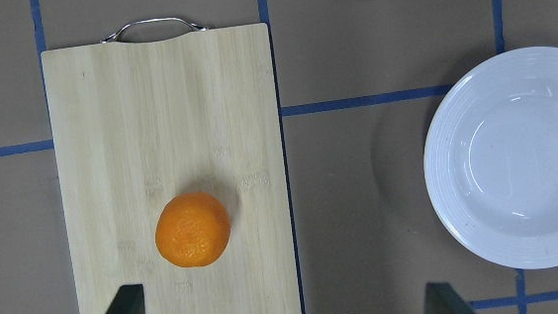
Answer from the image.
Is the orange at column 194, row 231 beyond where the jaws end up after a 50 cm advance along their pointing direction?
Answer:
no
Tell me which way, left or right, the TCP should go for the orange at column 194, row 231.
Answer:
left
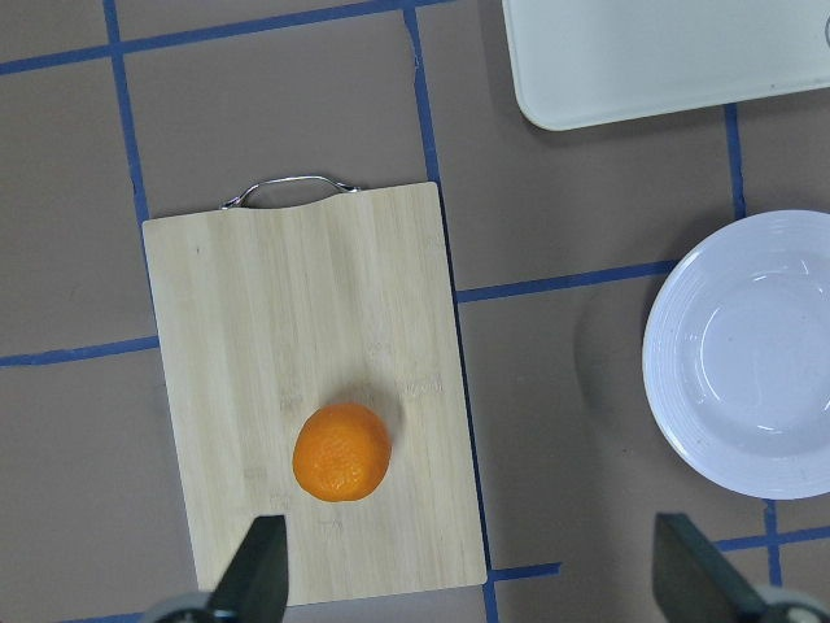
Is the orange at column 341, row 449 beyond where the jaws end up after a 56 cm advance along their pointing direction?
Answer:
no
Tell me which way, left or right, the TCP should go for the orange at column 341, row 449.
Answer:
left
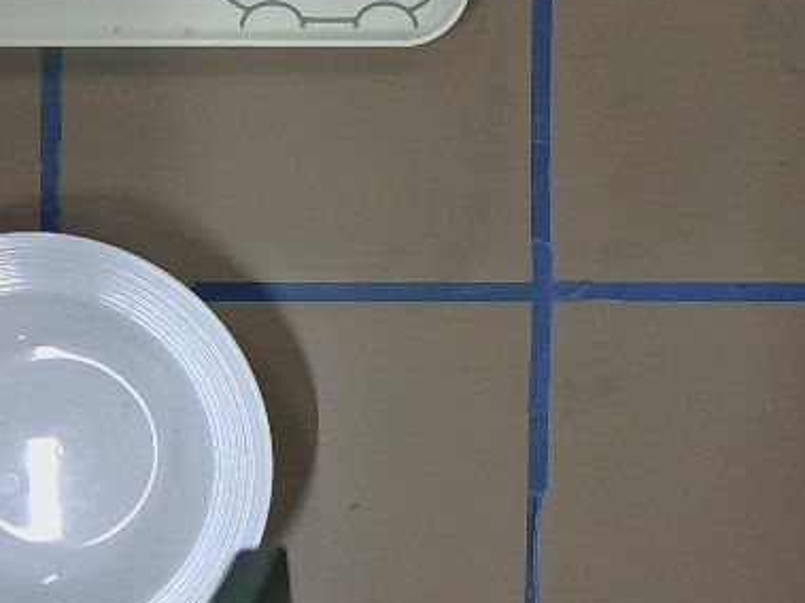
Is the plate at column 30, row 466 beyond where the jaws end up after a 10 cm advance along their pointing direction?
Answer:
yes
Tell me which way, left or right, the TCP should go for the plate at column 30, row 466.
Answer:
left
